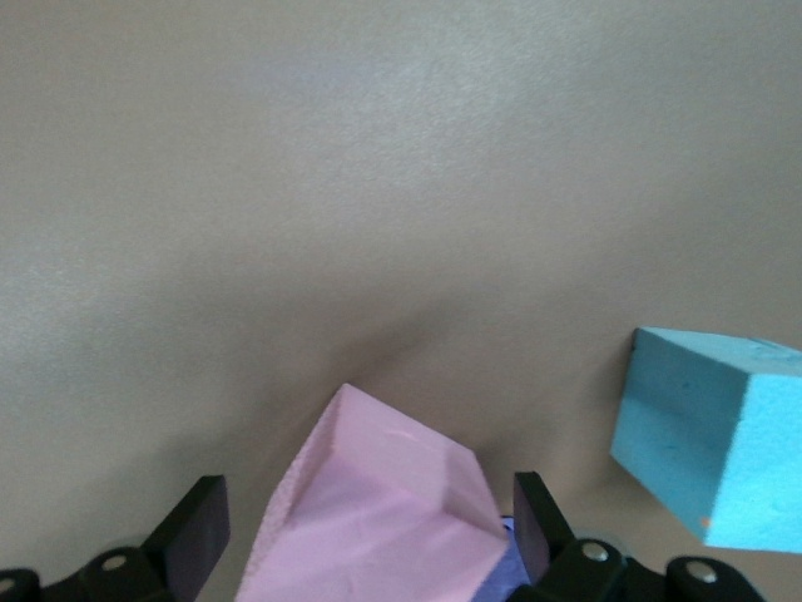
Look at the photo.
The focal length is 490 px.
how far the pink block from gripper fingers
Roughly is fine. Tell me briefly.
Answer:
4 cm in a straight line.
